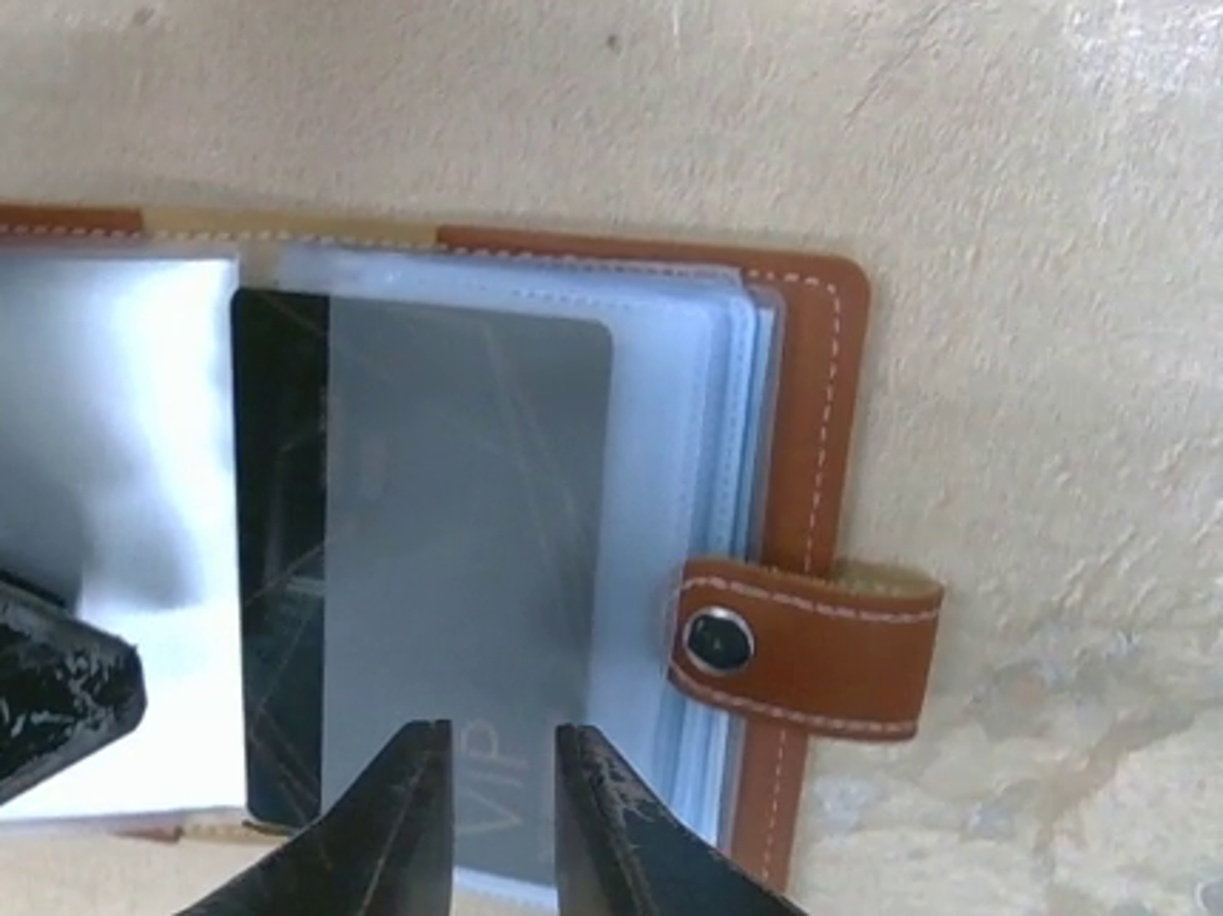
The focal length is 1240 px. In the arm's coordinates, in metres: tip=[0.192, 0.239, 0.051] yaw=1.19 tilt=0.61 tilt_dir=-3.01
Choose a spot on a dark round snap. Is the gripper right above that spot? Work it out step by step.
Dark round snap: at (721, 644)
Going straight down, the gripper lands at: (572, 671)
Error right in the image ≈ 0.022 m
Error up in the image ≈ 0.008 m
Image right, in the arm's axes = (cos(yaw), sin(yaw)) = (cos(1.19), sin(1.19)) = (0.372, 0.928)
Image up, in the arm's axes = (-sin(yaw), cos(yaw)) = (-0.928, 0.372)
Move = error right × image right + error up × image up = 0.022 × (0.372, 0.928) + 0.008 × (-0.928, 0.372) = (0.001, 0.023) m
New position = tip + move = (0.192, 0.239) + (0.001, 0.023) = (0.193, 0.262) m
Length of the move = √(0.001² + 0.023²) = 0.023 m
Lined up (within 0.02 m)? 0.023 ≥ 0.02, so no
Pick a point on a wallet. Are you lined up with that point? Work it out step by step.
Wallet: at (371, 351)
Going straight down, the gripper lands at: (572, 671)
Error right in the image ≈ -0.027 m
Error up in the image ≈ 0.044 m
Image right, in the arm's axes = (cos(yaw), sin(yaw)) = (cos(1.19), sin(1.19)) = (0.372, 0.928)
Image up, in the arm's axes = (-sin(yaw), cos(yaw)) = (-0.928, 0.372)
Move = error right × image right + error up × image up = -0.027 × (0.372, 0.928) + 0.044 × (-0.928, 0.372) = (-0.051, -0.009) m
New position = tip + move = (0.192, 0.239) + (-0.051, -0.009) = (0.141, 0.230) m
Length of the move = √((-0.051)² + (-0.009)²) = 0.052 m
Lined up (within 0.02 m)? 0.052 ≥ 0.02, so no
